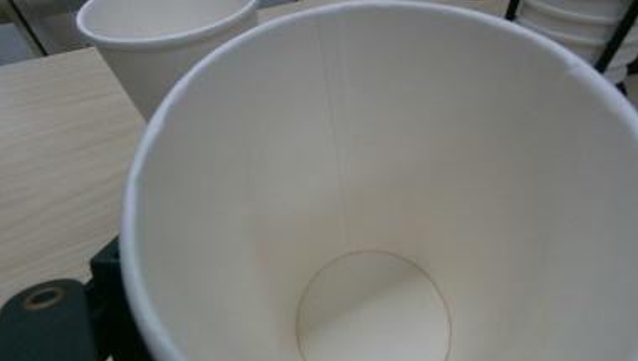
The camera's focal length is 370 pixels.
Check which of the spot at pixel [66, 59] and the spot at pixel [56, 267] is farther from the camera.
the spot at pixel [66, 59]

In three-dimensional space, how far apart are the spot at pixel [96, 151] and the spot at pixel [0, 89]? Spell it out.
six inches

hey which is further back, the spot at pixel [227, 31] or the spot at pixel [96, 151]
the spot at pixel [96, 151]

Say the depth of the spot at pixel [47, 79]. Spell it out.
fourteen inches

Next, the distance between the spot at pixel [47, 79] and the spot at pixel [227, 31]. Spell it out.
eleven inches

At what distance from the camera does the spot at pixel [0, 89] appear? Spell it out.
thirteen inches

Camera-to-spot at pixel [98, 207] range? Spell it out.
nine inches

